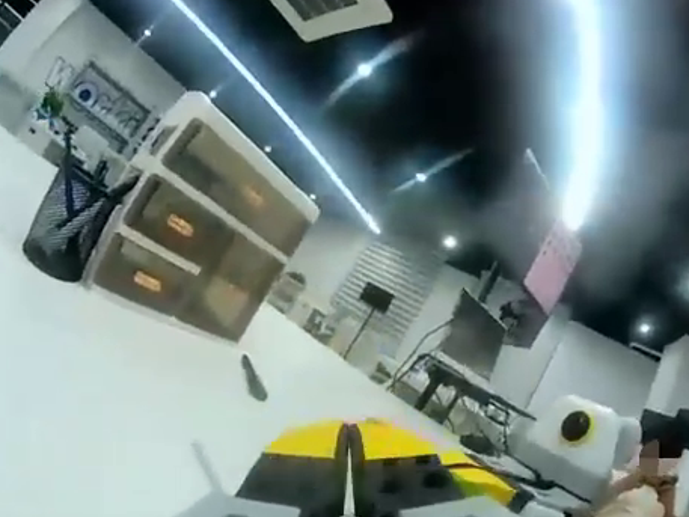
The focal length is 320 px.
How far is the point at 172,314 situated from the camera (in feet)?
1.07

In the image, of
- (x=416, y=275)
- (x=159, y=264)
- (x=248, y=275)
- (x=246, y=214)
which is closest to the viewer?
(x=159, y=264)

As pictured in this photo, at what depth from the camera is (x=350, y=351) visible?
5037 millimetres

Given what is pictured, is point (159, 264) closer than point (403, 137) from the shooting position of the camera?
Yes

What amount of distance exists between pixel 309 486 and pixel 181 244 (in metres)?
0.30

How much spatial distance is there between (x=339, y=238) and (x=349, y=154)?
6.759ft

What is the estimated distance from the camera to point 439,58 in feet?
6.80

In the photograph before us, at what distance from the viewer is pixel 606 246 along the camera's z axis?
250.3 centimetres

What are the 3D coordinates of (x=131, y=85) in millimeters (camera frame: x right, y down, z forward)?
(-3258, -2686, 3531)

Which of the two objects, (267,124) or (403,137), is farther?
(267,124)

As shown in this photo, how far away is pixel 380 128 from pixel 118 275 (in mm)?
3467

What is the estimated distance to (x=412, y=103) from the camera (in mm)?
2725

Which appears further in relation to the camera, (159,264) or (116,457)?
(159,264)

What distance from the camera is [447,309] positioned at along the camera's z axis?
493.6 cm

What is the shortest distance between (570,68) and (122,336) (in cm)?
249.0

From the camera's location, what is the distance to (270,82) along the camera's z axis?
342.2 cm

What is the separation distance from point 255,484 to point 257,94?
15.203 ft

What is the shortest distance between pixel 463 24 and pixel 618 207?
2017mm

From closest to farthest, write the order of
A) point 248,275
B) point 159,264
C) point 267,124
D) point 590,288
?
point 159,264, point 248,275, point 590,288, point 267,124

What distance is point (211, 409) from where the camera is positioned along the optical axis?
8.55 inches

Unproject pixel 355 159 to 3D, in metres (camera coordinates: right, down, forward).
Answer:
(0.140, -1.358, 4.204)

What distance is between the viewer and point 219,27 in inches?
108.06

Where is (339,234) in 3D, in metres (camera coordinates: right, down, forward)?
(-0.086, -0.452, 5.992)
